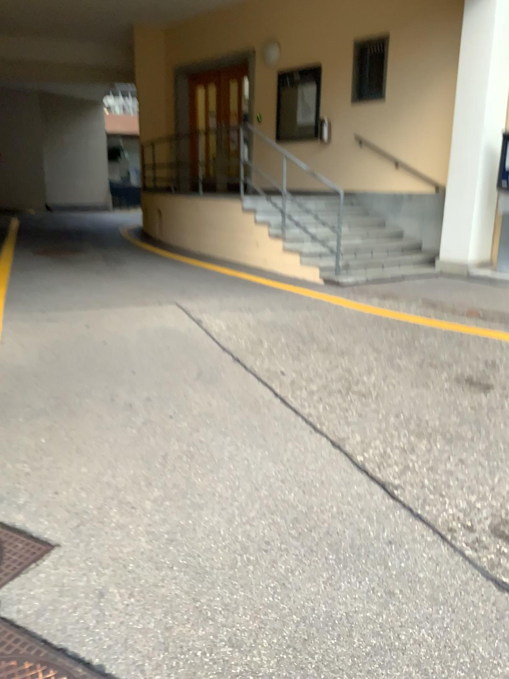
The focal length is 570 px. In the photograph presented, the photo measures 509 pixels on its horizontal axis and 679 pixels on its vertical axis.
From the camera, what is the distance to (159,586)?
1920mm

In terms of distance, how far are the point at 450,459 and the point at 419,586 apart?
97 centimetres

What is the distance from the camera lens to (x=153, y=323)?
4668 millimetres

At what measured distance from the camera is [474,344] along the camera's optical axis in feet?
15.0

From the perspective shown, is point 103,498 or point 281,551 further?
point 103,498

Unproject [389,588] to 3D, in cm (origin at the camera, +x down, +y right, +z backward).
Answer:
(87, 46, -193)

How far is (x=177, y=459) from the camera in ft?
8.95

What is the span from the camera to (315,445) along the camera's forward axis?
288 cm

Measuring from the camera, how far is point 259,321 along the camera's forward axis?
15.9 feet

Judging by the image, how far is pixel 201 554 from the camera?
2080 mm

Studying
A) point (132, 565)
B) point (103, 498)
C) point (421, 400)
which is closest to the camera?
point (132, 565)

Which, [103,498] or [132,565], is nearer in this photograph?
[132,565]

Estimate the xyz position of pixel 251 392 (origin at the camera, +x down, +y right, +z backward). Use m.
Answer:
(0.37, -0.01, -3.50)

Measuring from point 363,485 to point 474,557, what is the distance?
58 cm

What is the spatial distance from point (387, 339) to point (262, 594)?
9.90 feet

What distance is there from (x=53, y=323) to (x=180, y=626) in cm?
333

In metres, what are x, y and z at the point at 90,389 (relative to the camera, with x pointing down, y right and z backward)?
(0.36, -1.01, -3.50)

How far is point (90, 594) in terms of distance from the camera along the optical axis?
1.88 m

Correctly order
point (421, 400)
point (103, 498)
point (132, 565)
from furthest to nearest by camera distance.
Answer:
point (421, 400)
point (103, 498)
point (132, 565)

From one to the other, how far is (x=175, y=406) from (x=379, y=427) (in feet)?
3.82

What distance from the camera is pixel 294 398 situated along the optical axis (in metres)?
3.44

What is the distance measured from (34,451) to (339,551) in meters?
1.56
